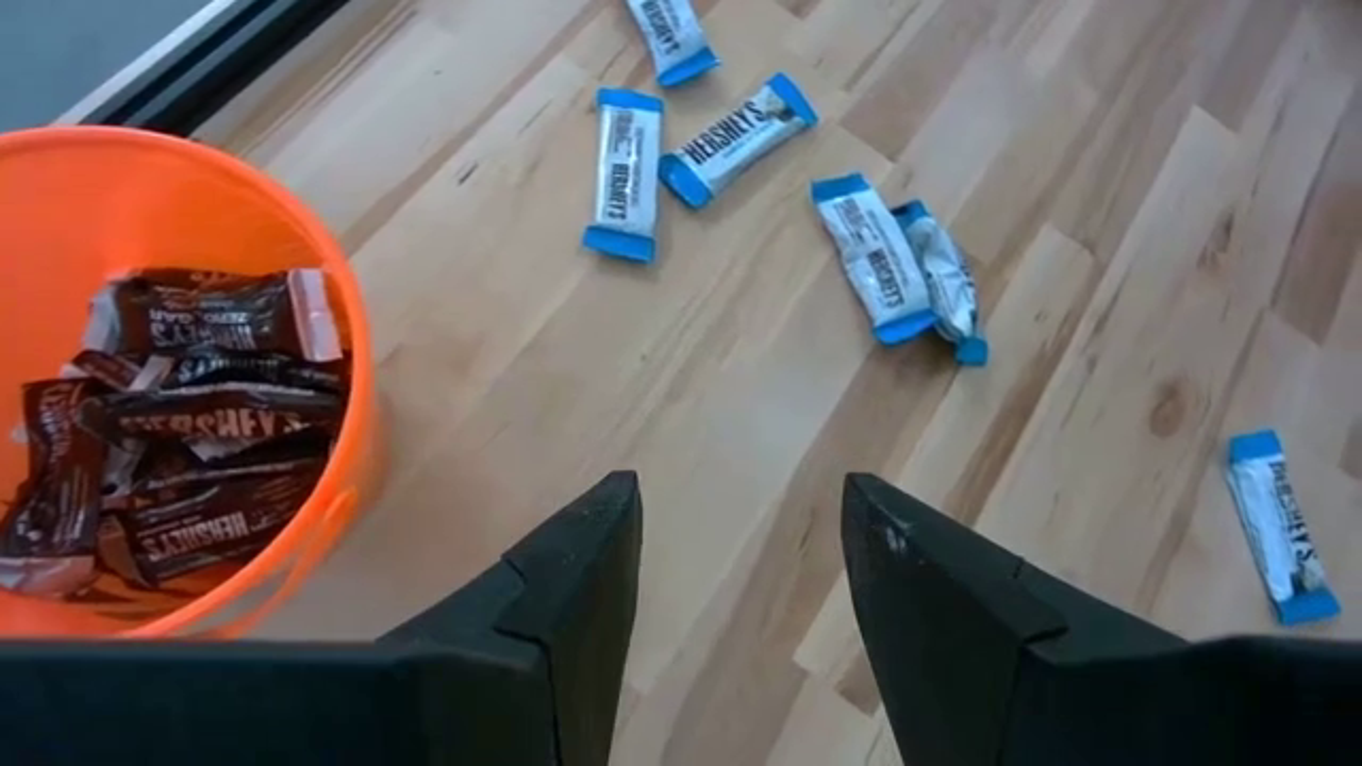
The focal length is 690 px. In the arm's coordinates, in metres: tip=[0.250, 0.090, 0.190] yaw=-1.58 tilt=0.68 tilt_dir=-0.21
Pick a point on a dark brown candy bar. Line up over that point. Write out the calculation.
Dark brown candy bar: pixel (50, 524)
Going straight down, the gripper lands at: (638, 575)
Error right in the image ≈ -0.189 m
Error up in the image ≈ 0.011 m
Image right, in the arm's axes = (cos(yaw), sin(yaw)) = (cos(-1.58), sin(-1.58)) = (-0.009, -1.000)
Image up, in the arm's axes = (-sin(yaw), cos(yaw)) = (1.000, -0.009)
Move = error right × image right + error up × image up = -0.189 × (-0.009, -1.000) + 0.011 × (1.000, -0.009) = (0.013, 0.189) m
Target = tip + move = (0.250, 0.090) + (0.013, 0.189) = (0.263, 0.279) m
Distance to move = √(0.013² + 0.189²) = 0.189 m
Lined up already (within 0.02 m)? 0.189 ≥ 0.02, so no
